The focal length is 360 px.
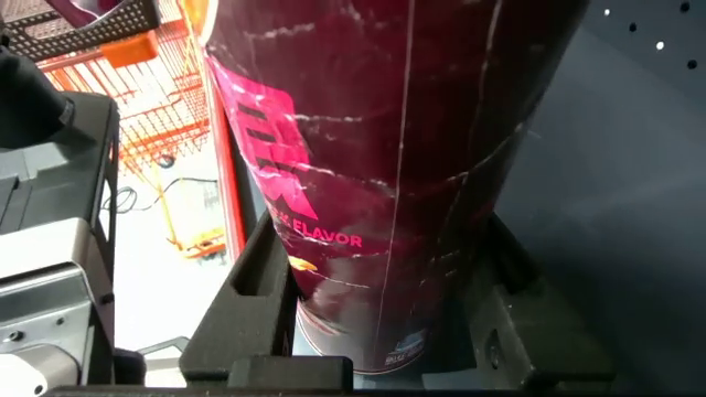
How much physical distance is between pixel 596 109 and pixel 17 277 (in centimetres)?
49.1

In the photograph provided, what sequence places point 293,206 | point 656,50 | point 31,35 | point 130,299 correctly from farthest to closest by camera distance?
point 130,299
point 31,35
point 656,50
point 293,206

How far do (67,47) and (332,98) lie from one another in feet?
2.442

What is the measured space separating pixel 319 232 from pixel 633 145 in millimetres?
256

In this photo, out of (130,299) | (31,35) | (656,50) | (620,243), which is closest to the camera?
(620,243)

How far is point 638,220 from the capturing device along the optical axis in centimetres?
20.8

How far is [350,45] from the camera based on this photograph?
0.132 ft

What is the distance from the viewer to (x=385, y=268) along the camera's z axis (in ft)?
0.242

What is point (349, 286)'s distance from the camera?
0.264 feet

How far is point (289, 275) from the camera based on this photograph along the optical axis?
0.090 m

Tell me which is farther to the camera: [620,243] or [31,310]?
[31,310]

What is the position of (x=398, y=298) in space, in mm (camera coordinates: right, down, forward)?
(10, 23, 84)

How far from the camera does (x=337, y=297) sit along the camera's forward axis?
86mm

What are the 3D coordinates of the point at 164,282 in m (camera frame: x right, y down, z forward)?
(-0.610, 0.270, 1.156)

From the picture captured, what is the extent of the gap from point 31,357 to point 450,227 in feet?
1.222

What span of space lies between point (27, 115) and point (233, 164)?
29.1 cm

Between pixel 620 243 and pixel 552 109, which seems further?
pixel 552 109

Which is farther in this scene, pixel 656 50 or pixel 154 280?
pixel 154 280

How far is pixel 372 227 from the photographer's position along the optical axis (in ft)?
0.208

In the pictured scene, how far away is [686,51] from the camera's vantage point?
0.750 feet

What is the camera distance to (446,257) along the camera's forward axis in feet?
0.250

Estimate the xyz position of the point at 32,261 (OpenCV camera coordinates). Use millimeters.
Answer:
(-288, 56, 320)
